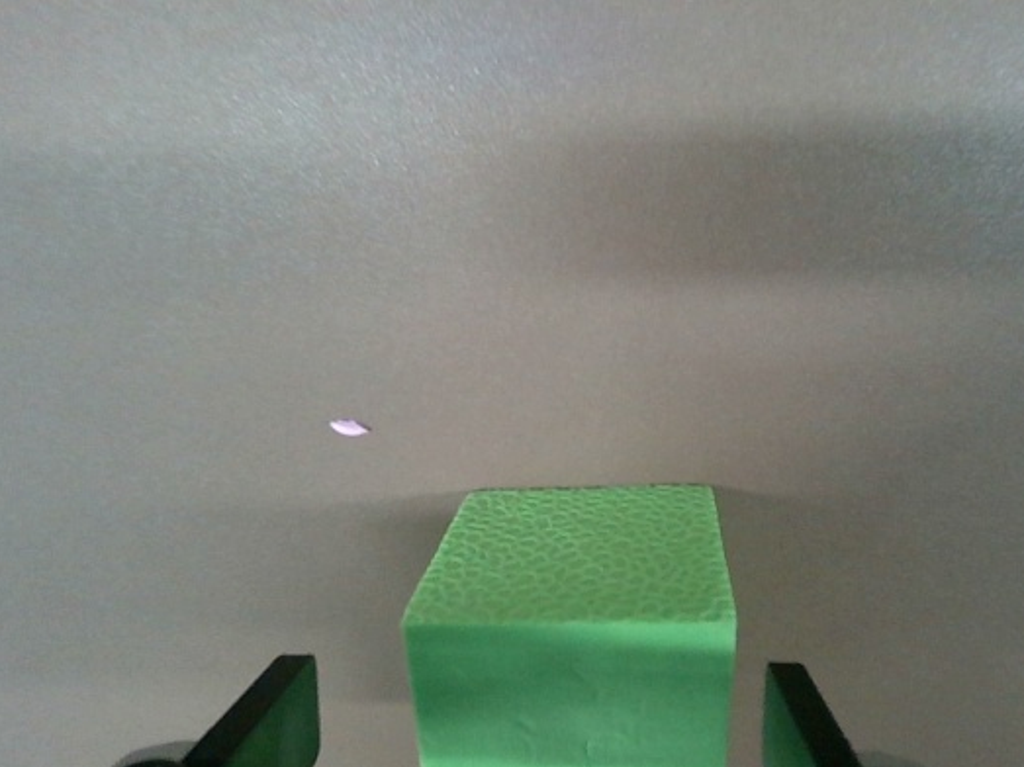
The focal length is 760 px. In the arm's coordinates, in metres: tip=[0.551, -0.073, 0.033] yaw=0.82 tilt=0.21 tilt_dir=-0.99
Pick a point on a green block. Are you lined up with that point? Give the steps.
Green block: pixel (568, 625)
Going straight down, the gripper lands at: (541, 700)
Error right in the image ≈ 0.008 m
Error up in the image ≈ 0.035 m
Image right, in the arm's axes = (cos(yaw), sin(yaw)) = (cos(0.82), sin(0.82)) = (0.682, 0.731)
Image up, in the arm's axes = (-sin(yaw), cos(yaw)) = (-0.731, 0.682)
Move = error right × image right + error up × image up = 0.008 × (0.682, 0.731) + 0.035 × (-0.731, 0.682) = (-0.020, 0.030) m
New position = tip + move = (0.551, -0.073) + (-0.020, 0.030) = (0.531, -0.043) m
Length of the move = √((-0.020)² + 0.030²) = 0.036 m
Lined up (within 0.02 m)? 0.036 ≥ 0.02, so no
